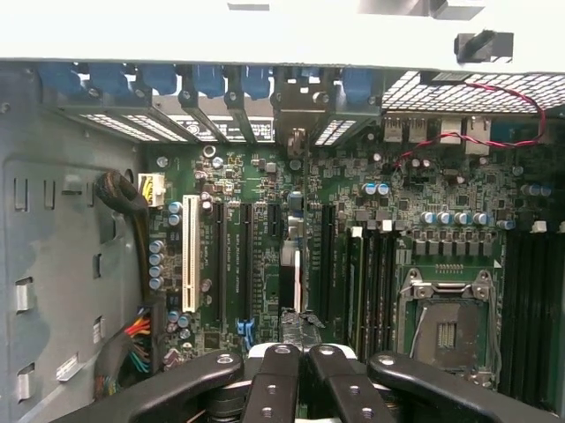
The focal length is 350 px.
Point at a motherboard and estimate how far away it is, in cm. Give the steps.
Location: (354, 235)
Endpoints: (150, 246), (506, 264)
Size in the image = √((506 - 150)² + (264 - 246)²) = 356 px
True size ≈ 27.4 cm
Distance = focal length · true size / size in the image = 350 · 27.4 / 356 = 26.9 cm
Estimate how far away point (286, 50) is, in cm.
11.0
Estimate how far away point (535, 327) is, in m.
0.270
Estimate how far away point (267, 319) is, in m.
0.269
